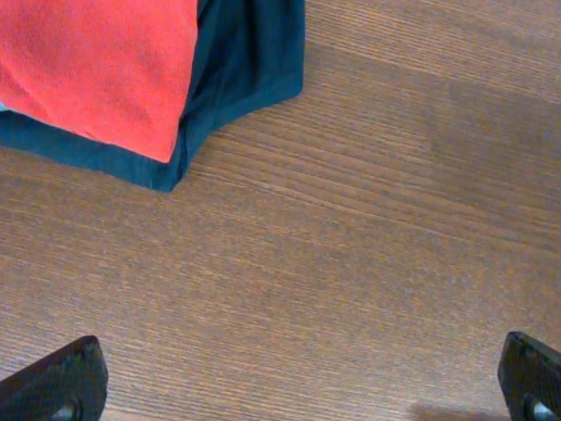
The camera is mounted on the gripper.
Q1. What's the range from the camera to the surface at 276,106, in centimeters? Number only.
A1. 26.6

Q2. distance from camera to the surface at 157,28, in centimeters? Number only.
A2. 16.2

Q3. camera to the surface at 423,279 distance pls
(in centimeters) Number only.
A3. 25.1

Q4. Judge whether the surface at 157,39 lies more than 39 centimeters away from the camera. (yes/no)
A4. No

